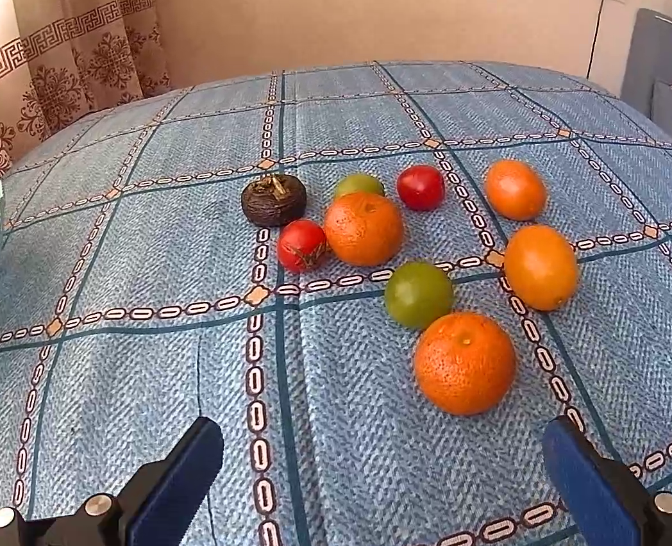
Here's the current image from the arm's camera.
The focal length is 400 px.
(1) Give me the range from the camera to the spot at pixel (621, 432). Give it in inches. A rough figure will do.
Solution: 5 in
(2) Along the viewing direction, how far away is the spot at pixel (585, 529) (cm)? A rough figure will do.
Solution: 6 cm
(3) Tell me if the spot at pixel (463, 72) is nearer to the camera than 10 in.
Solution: no
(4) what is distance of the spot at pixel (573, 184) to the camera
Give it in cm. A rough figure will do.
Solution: 25 cm
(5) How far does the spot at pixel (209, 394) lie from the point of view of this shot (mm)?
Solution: 158 mm
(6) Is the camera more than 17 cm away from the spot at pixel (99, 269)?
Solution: yes
